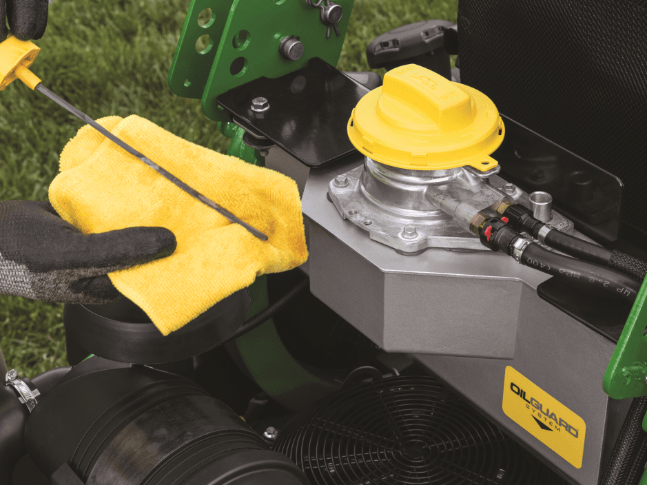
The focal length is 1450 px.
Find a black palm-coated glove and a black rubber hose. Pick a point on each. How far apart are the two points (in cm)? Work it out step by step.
Black palm-coated glove: at (27, 253), depth ≈ 112.4 cm
Black rubber hose: at (577, 244), depth ≈ 108.1 cm
Gap in the image plane ≈ 41.5 cm
Depth gap = 112.4 - 108.1 = 4.3 cm
Straight-line distance = √(gap in the image plane² + depth gap²) = √(41.5² + 4.3²) = 41.7 cm
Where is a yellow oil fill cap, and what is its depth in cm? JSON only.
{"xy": [426, 123], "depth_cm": 114.7}
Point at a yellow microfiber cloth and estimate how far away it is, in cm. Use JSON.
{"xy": [193, 224], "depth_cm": 113.6}
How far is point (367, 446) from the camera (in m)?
1.264
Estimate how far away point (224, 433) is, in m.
1.160
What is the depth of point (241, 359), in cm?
146.4
